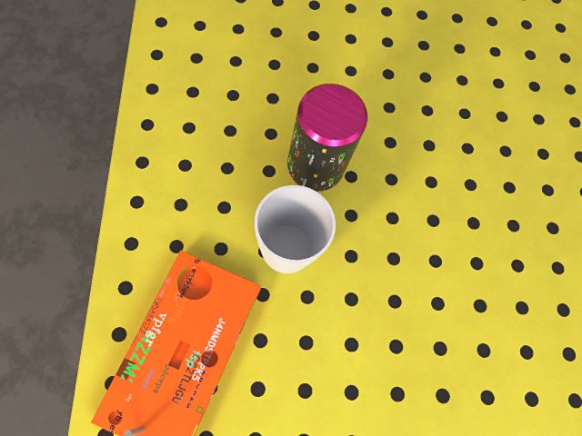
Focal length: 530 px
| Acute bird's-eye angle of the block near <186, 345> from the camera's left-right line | 67° |
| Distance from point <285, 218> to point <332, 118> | 0.124 m |
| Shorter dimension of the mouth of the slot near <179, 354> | 0.011 m |
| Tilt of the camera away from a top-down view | 19° |
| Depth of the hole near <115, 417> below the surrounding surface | 0.005 m |
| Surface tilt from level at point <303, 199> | 84° |
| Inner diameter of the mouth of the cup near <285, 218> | 0.070 m |
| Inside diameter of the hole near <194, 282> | 0.035 m |
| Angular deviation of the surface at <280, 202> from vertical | 6° |
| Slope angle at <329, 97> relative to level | 0° |
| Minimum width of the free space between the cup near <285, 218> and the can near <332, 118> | 0.034 m |
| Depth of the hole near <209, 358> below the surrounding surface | 0.012 m |
